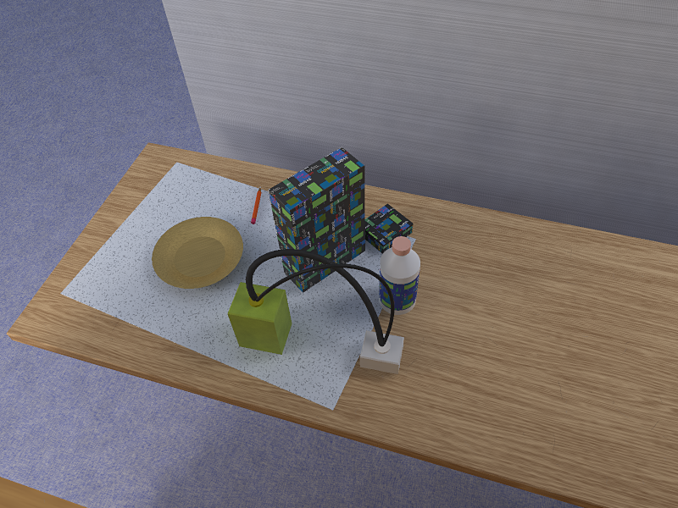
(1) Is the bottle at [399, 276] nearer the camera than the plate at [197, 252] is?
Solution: yes
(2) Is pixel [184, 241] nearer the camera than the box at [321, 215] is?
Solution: no
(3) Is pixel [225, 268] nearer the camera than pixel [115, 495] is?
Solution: yes
